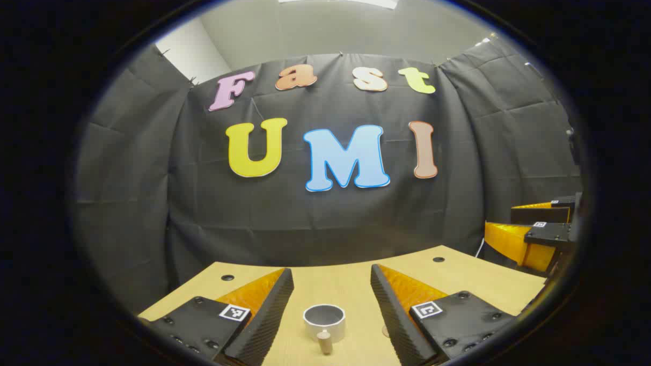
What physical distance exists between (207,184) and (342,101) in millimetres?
755

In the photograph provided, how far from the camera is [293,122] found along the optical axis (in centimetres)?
68.4

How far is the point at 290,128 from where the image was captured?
68.4 cm

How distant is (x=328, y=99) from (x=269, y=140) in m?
0.333

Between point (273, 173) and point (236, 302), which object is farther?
point (273, 173)

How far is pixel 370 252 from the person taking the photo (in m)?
0.657

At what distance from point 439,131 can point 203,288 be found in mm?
1237

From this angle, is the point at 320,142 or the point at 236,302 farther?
the point at 320,142

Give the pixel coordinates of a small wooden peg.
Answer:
[324, 341]

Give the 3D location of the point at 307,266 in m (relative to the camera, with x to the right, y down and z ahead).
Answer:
(-0.082, 0.413, 0.668)

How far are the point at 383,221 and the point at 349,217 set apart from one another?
0.487 ft

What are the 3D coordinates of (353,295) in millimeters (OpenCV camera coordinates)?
(84, 391, 415)

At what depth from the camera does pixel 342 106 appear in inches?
27.06

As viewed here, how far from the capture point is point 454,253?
0.512 m

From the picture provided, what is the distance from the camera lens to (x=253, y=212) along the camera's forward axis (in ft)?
2.189

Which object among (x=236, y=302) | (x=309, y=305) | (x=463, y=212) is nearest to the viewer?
(x=236, y=302)

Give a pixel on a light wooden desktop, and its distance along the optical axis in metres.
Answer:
(341, 283), 0.500 metres

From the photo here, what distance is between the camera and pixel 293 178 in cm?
67.9

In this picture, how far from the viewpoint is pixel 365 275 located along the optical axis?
1.799ft
